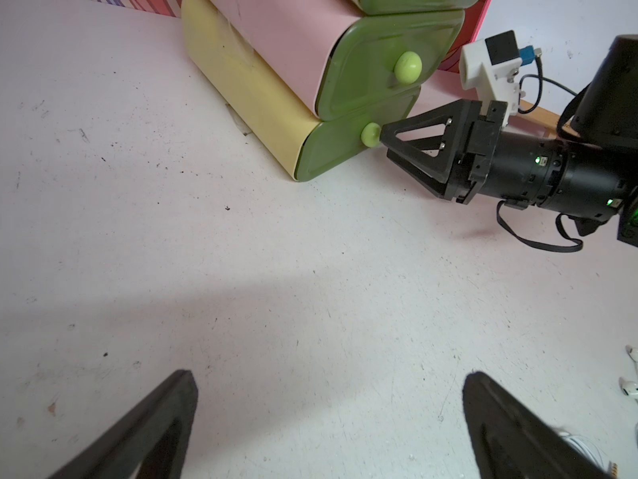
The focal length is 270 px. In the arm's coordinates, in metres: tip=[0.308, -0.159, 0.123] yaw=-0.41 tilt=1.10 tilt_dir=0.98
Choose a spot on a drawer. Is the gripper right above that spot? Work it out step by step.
Drawer: at (309, 143)
Where the gripper would land: (283, 409)
Offset right in the image ≈ -0.007 m, ignoring height (the point only appears right of the landing spot because of the viewpoint)
Offset up in the image ≈ 0.180 m
Image right, in the arm's axes = (cos(yaw), sin(yaw)) = (cos(-0.41), sin(-0.41)) = (0.917, -0.399)
Image up, in the arm's axes = (-sin(yaw), cos(yaw)) = (0.399, 0.917)
Move = offset right × image right + offset up × image up = -0.007 × (0.917, -0.399) + 0.180 × (0.399, 0.917) = (0.065, 0.168) m
Goal = tip + move = (0.308, -0.159) + (0.065, 0.168) = (0.373, 0.009) m
Length of the move = √(0.065² + 0.168²) = 0.180 m
Lined up (within 0.02 m)? 0.180 ≥ 0.02, so no
